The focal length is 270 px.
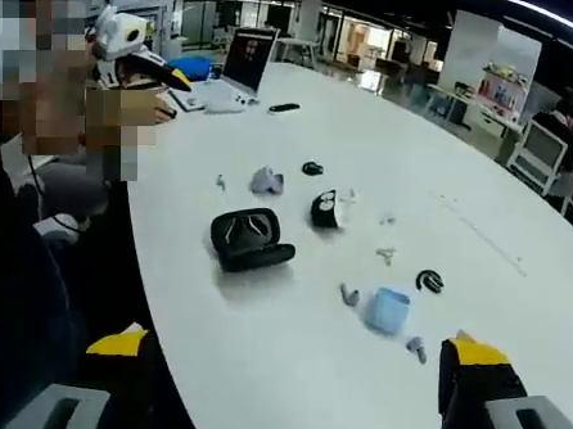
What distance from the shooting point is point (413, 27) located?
467.5cm

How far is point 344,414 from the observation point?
203 millimetres

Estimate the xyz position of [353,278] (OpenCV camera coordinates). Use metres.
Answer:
(0.088, 0.084, 0.341)

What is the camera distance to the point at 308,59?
18.411ft

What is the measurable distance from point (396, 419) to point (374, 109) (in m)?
1.072

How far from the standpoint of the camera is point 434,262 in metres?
0.375

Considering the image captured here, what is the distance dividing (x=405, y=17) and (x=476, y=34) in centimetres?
200.9

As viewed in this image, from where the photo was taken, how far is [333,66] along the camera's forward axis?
5753 millimetres

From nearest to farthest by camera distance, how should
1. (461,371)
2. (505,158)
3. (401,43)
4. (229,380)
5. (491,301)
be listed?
(461,371) → (229,380) → (491,301) → (505,158) → (401,43)

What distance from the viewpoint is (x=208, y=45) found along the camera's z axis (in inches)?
213.19

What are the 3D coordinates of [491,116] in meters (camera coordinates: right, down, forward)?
(2.182, -1.063, 2.157)

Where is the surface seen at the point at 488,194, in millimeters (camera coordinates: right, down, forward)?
(555, -54, 595)

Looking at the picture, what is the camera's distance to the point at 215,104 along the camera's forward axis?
73.1 cm

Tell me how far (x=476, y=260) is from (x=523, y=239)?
0.231 meters

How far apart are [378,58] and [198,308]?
6.745m

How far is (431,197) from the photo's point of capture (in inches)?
20.87

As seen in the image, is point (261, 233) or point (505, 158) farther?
point (505, 158)

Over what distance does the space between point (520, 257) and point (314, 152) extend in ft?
1.735

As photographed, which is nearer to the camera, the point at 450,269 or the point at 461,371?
the point at 461,371

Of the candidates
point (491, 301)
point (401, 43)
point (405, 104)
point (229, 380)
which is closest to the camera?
point (229, 380)

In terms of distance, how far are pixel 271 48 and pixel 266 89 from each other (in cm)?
28.4

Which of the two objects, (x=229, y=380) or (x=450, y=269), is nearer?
(x=229, y=380)

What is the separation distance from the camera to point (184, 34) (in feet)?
16.642
